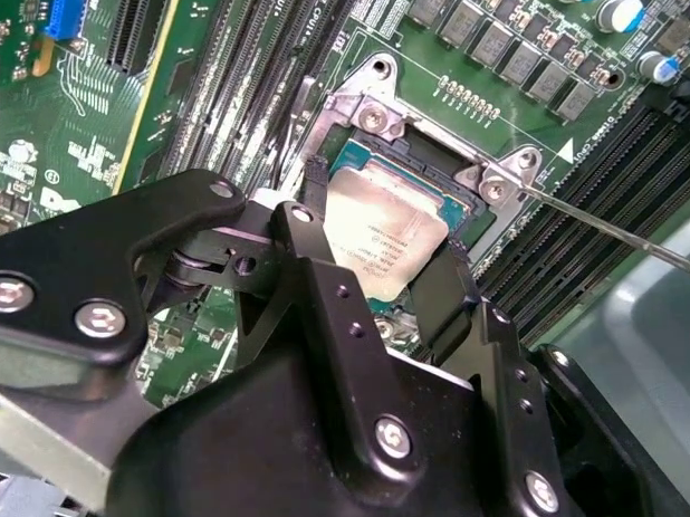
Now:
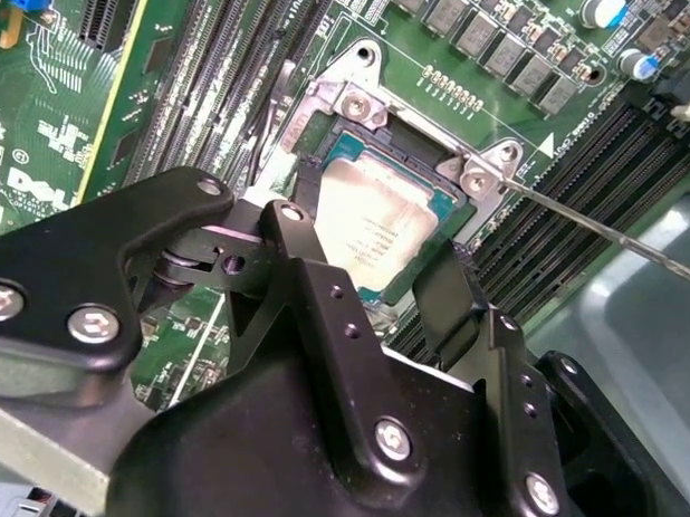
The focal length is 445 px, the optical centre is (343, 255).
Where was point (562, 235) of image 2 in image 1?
[584, 241]
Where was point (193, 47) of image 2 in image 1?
[214, 67]
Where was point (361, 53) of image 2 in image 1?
[377, 66]
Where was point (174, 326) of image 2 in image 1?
[199, 337]
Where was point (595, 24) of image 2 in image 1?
[612, 28]
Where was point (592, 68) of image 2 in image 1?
[610, 72]
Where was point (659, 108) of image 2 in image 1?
[681, 111]
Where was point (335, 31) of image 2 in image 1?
[351, 46]
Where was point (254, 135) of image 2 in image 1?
[273, 150]
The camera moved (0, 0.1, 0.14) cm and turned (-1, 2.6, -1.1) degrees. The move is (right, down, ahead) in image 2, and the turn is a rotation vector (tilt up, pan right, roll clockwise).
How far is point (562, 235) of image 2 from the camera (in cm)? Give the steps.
Match in image 1: (584, 241)
Lens distortion: small
Without the rotation = (584, 241) rotated by (1, -2.6, 1.1) degrees = (559, 238)
Parallax in x = 559 - 562 = -3 px, too small to triangulate
Estimated depth ≈ 16.0 cm
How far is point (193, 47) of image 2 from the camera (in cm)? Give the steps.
Match in image 1: (214, 67)
Lens distortion: small
Without the rotation = (214, 67) rotated by (1, -2.6, 1.1) degrees = (195, 52)
Parallax in y = 52 - 47 = 5 px, too small to triangulate
Estimated depth ≈ 12.7 cm
